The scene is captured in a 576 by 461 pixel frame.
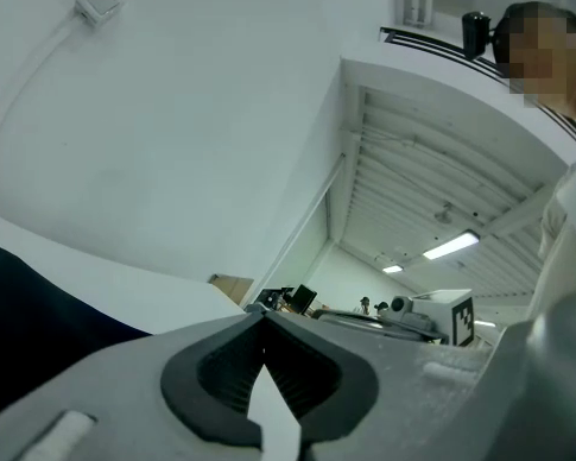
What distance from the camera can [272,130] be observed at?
2.687ft

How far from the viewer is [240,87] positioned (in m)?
0.54

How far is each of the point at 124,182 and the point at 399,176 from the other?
249.4 centimetres

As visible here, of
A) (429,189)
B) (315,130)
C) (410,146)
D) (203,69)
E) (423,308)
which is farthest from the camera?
(429,189)

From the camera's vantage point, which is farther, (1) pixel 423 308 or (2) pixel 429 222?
(2) pixel 429 222

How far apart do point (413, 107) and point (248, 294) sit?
2219mm

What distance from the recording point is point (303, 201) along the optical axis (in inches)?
66.21

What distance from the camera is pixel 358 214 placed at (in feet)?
11.51

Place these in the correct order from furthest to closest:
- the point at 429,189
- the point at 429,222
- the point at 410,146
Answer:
1. the point at 429,222
2. the point at 429,189
3. the point at 410,146

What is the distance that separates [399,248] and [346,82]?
3441 mm

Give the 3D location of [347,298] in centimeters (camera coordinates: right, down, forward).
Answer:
(157.9, 179.1, 453.7)

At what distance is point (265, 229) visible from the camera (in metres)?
1.31

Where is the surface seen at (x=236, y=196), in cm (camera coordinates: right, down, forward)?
(-25.2, -16.9, 85.4)

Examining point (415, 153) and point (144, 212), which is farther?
point (415, 153)

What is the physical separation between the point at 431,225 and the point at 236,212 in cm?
276.9

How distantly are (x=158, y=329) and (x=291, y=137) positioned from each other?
1.07 metres

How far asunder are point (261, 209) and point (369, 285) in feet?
14.86

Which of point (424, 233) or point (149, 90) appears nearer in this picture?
point (149, 90)

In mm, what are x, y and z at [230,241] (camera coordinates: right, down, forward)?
(-330, 67, 1005)

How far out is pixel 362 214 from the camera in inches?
133.36

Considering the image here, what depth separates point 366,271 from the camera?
15.581 feet

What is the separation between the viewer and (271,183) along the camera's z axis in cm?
105.7

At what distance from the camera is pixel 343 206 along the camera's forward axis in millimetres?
3218
